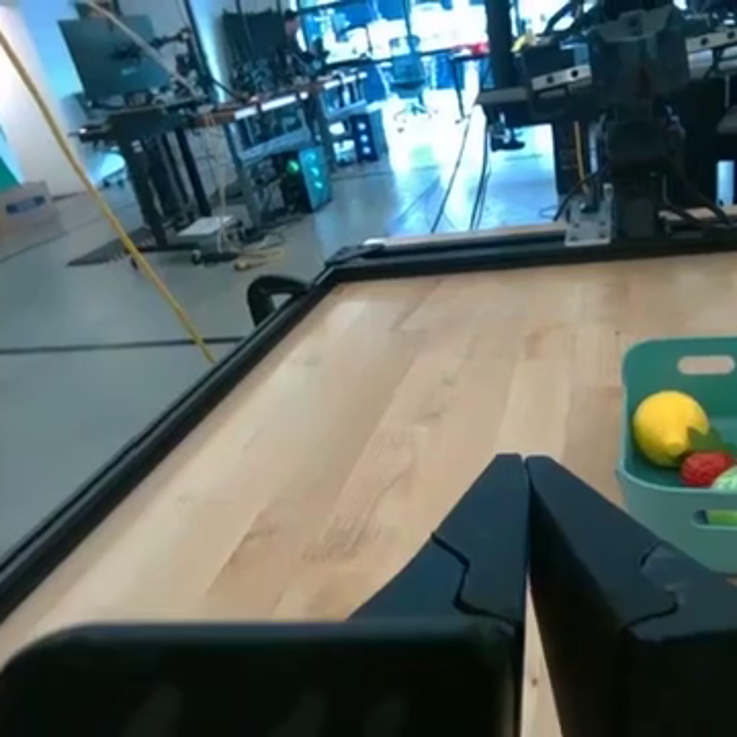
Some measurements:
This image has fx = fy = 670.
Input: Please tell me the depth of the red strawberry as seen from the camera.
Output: Roughly 345 mm from the viewpoint.
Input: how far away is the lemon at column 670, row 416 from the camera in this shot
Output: Close to 370 mm.
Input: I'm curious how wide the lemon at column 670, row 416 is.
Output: About 41 mm, judging by the image.
